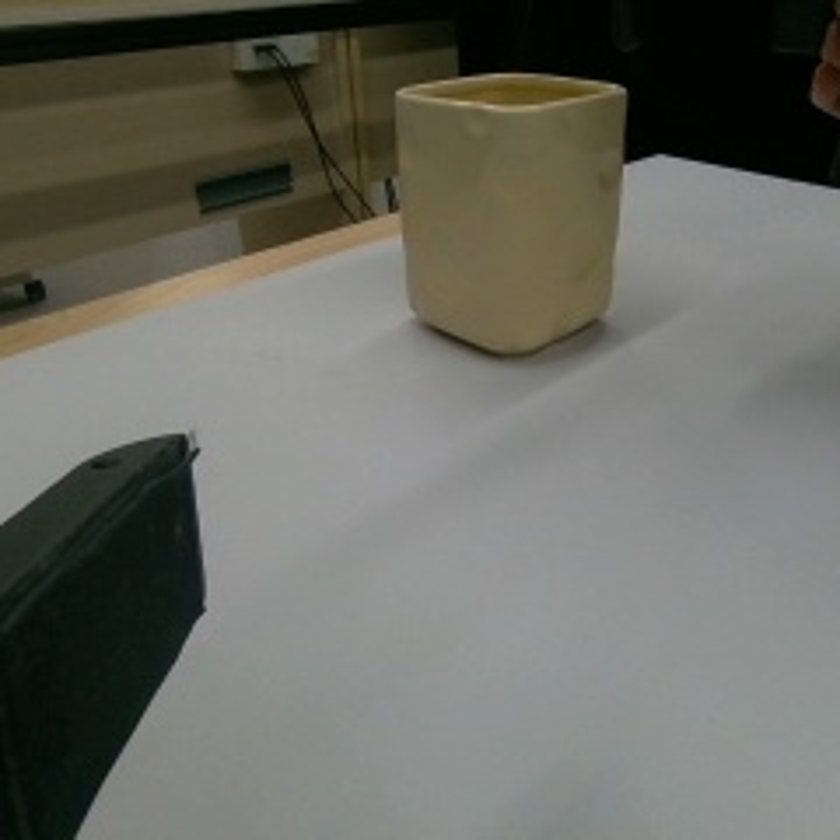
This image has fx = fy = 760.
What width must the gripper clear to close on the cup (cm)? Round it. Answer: 10 cm
